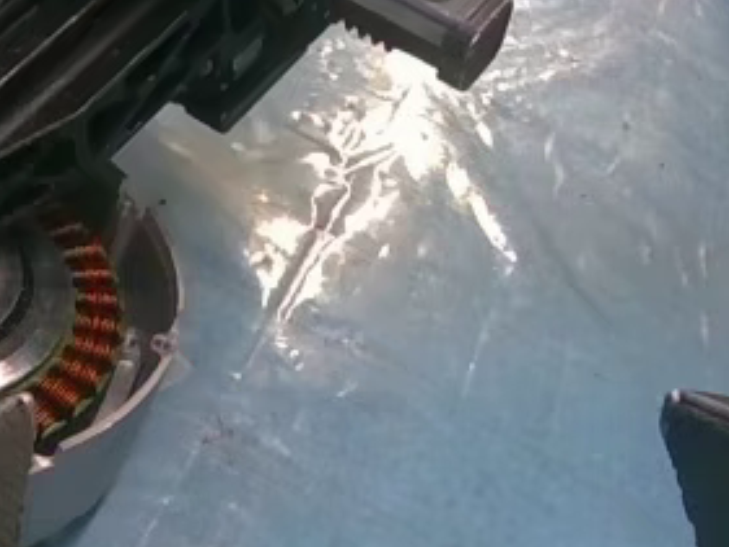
the surface at (x=224, y=299) depth value ... 22.0 cm
3D dist the surface at (x=151, y=226) to the surface at (x=579, y=141) ... 21.8 cm
more distant: the surface at (x=631, y=340) or the surface at (x=652, y=169) ... The surface at (x=652, y=169)
